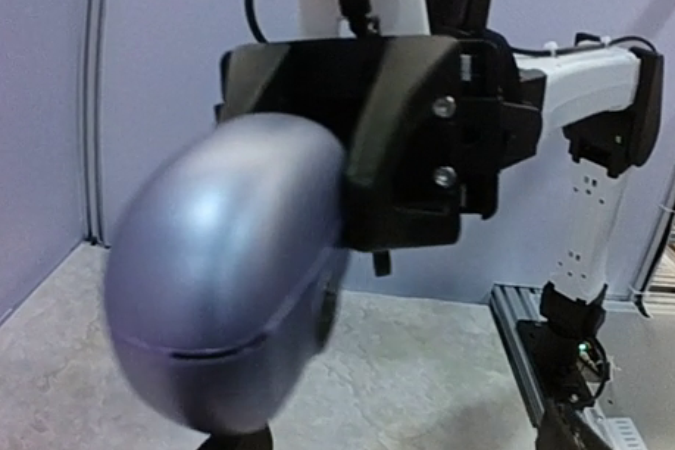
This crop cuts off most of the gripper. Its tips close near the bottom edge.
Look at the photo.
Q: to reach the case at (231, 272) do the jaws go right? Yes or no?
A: No.
